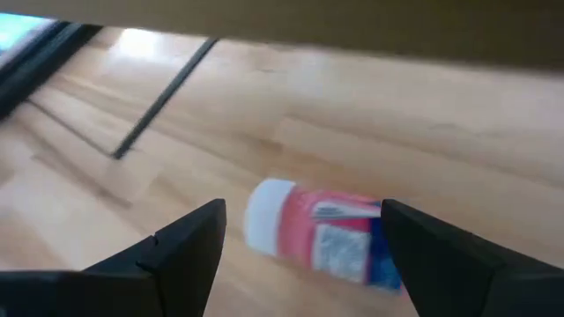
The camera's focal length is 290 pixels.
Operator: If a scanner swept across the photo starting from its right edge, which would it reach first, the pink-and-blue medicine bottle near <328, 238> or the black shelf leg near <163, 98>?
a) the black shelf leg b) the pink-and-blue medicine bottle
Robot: b)
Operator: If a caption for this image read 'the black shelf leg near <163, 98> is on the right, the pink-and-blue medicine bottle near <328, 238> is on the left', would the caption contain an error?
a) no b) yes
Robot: b)
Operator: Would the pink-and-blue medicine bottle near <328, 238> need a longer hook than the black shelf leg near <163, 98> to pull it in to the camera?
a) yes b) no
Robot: b)
